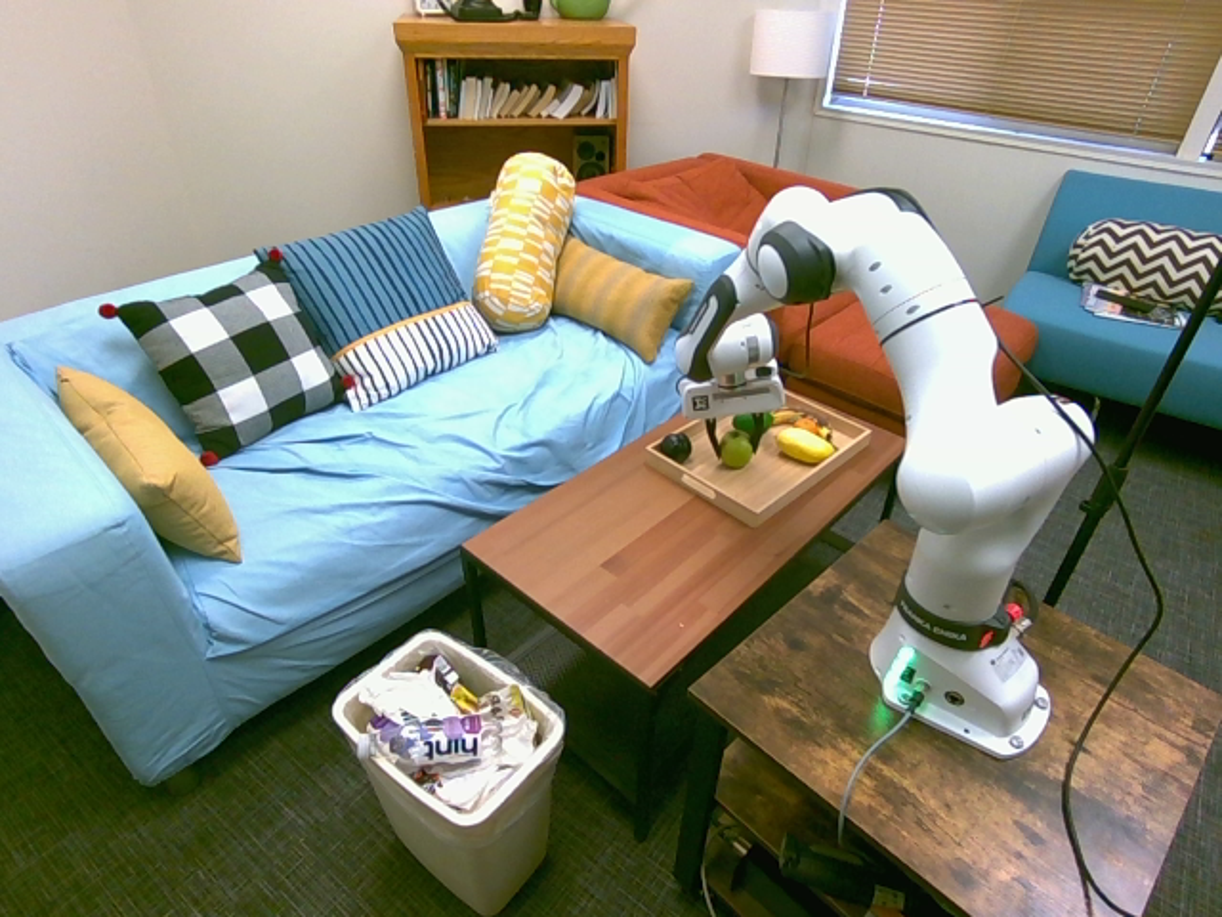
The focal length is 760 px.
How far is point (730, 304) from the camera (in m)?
1.154
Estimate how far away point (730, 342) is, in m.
1.287
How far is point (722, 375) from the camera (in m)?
1.308
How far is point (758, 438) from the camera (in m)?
1.516
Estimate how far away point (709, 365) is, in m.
1.278
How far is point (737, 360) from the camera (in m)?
1.297
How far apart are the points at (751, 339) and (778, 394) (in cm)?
19.9
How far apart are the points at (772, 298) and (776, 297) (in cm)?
0.7
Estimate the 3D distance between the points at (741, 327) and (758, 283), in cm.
18.7
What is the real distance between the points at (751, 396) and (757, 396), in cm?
1.1
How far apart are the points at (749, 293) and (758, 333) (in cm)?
17.6
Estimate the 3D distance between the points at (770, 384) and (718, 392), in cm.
9.8
